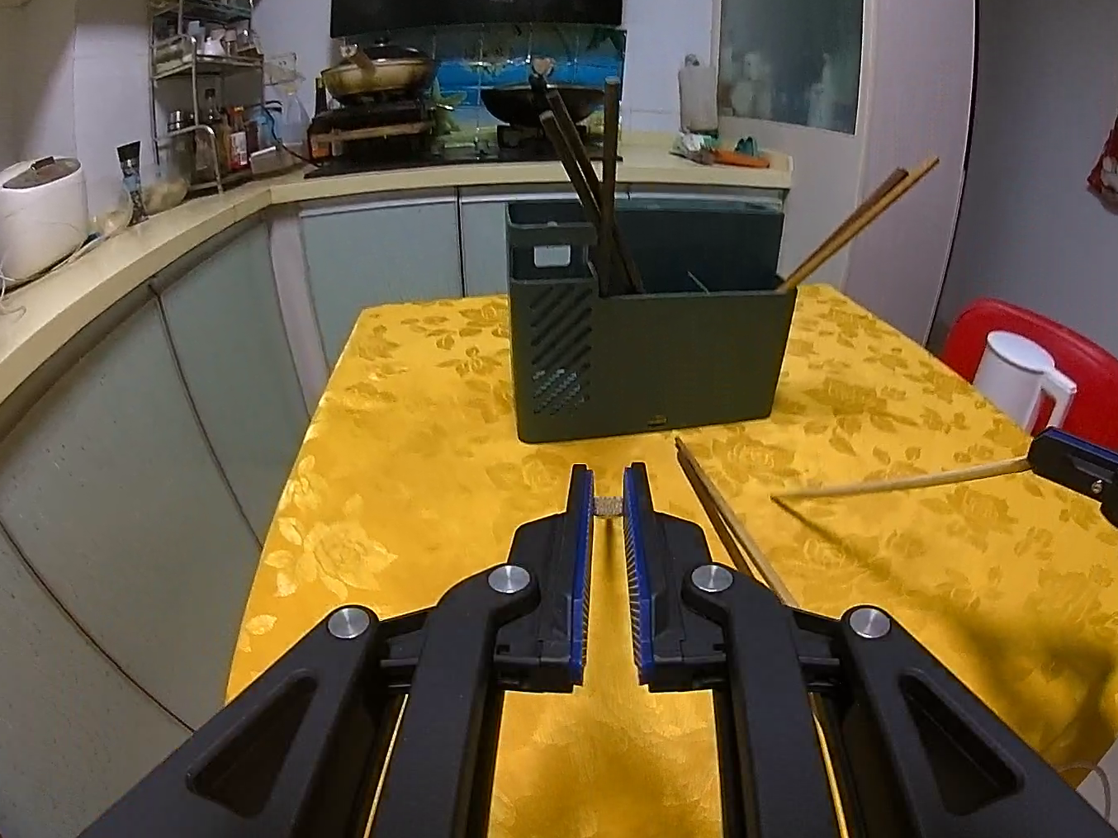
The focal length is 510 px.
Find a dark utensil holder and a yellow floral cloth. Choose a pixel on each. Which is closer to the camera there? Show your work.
Dark utensil holder: pixel (691, 351), depth ≈ 36.1 cm
Yellow floral cloth: pixel (411, 485), depth ≈ 32.5 cm
Comparison: 32.5 < 36.1
Closer: yellow floral cloth
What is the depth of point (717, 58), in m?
1.43
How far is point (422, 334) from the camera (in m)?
0.53
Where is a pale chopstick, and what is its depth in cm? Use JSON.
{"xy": [870, 210], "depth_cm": 31.6}
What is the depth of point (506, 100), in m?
1.08
